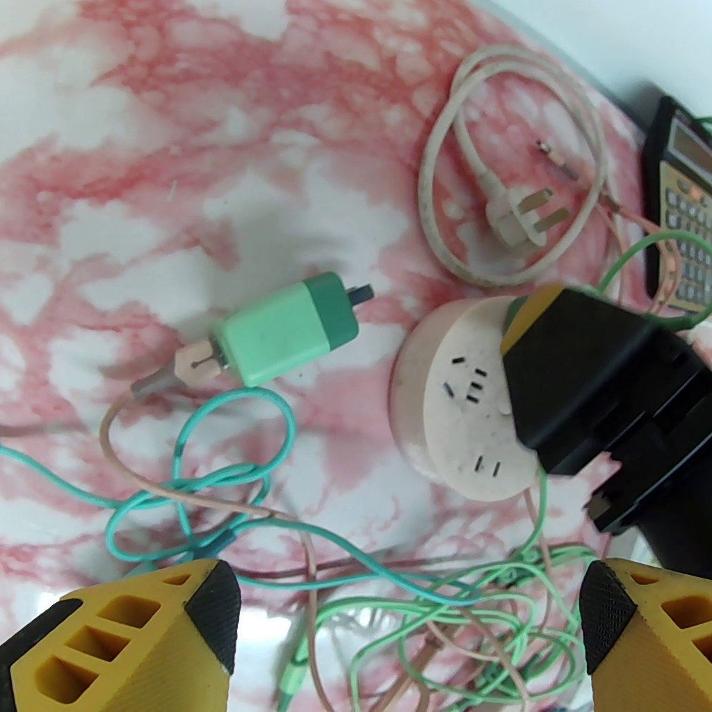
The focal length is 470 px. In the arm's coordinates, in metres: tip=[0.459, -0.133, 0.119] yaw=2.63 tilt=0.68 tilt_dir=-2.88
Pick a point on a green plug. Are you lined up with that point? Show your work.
Green plug: pixel (304, 320)
Where the gripper would land if lowered vertically: (254, 465)
Gap right in the image ≈ 0.010 m
Gap up in the image ≈ 0.056 m
Image right, in the arm's axes = (cos(yaw), sin(yaw)) = (cos(2.63), sin(2.63)) = (-0.872, 0.490)
Image up, in the arm's axes = (-sin(yaw), cos(yaw)) = (-0.490, -0.872)
Move = gap right × image right + gap up × image up = 0.010 × (-0.872, 0.490) + 0.056 × (-0.490, -0.872) = (-0.036, -0.044) m
Target = tip + move = (0.459, -0.133) + (-0.036, -0.044) = (0.423, -0.177) m
Length of the move = √((-0.036)² + (-0.044)²) = 0.057 m
Lined up (within 0.02 m)? 0.057 ≥ 0.02, so no
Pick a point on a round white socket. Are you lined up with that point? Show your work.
Round white socket: pixel (450, 401)
Where the gripper would land if lowered vertically: (254, 465)
Gap right in the image ≈ 0.082 m
Gap up in the image ≈ 0.024 m
Image right, in the arm's axes = (cos(yaw), sin(yaw)) = (cos(2.63), sin(2.63)) = (-0.872, 0.490)
Image up, in the arm's axes = (-sin(yaw), cos(yaw)) = (-0.490, -0.872)
Move = gap right × image right + gap up × image up = 0.082 × (-0.872, 0.490) + 0.024 × (-0.490, -0.872) = (-0.083, 0.019) m
Target = tip + move = (0.459, -0.133) + (-0.083, 0.019) = (0.376, -0.114) m
Length of the move = √((-0.083)² + 0.019²) = 0.085 m
Lined up (within 0.02 m)? 0.085 ≥ 0.02, so no
